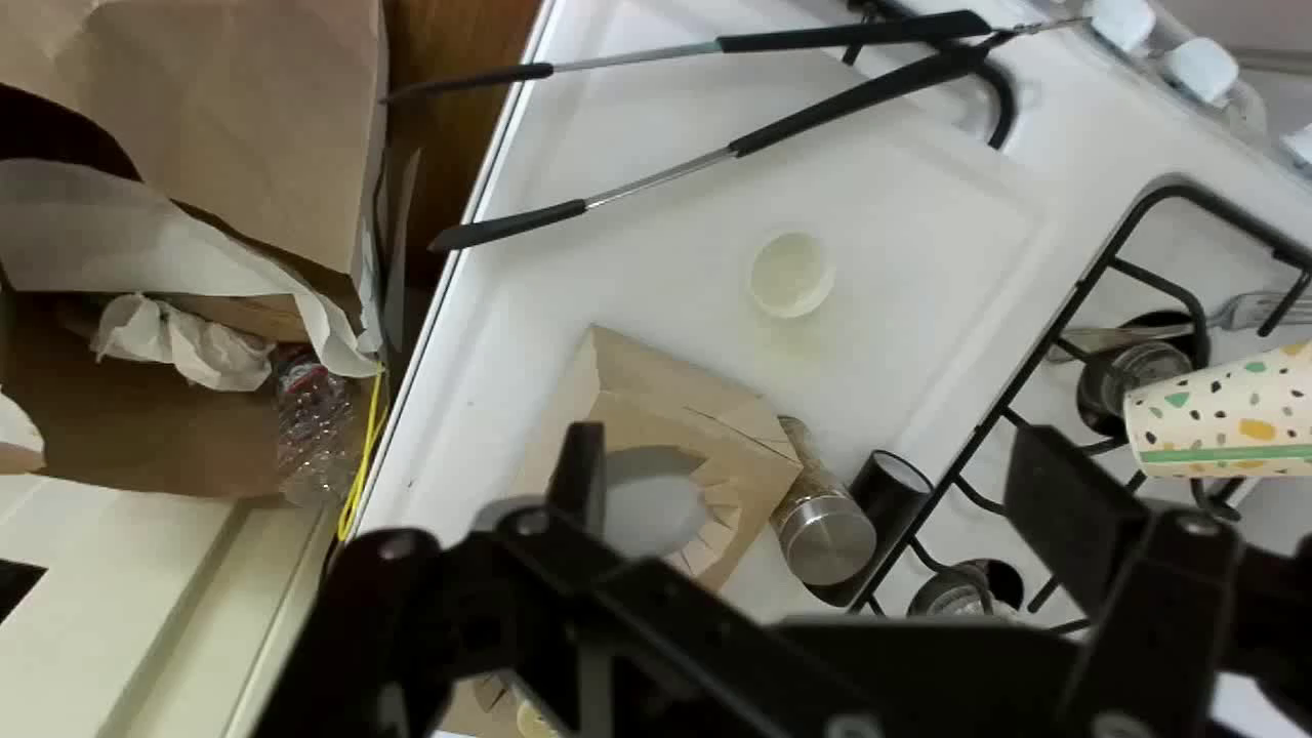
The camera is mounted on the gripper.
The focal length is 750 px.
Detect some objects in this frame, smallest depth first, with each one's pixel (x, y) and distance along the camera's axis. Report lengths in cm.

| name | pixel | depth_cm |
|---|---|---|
| brown cardboard box | [643, 396] | 33.6 |
| white plastic cup | [793, 272] | 38.8 |
| patterned paper cup | [1252, 416] | 43.3 |
| brown paper bag | [261, 117] | 44.4 |
| crumpled white paper | [68, 228] | 50.2 |
| metal fork | [1243, 311] | 50.4 |
| crumpled white paper | [134, 327] | 52.7 |
| clear plastic bottle | [319, 451] | 58.7 |

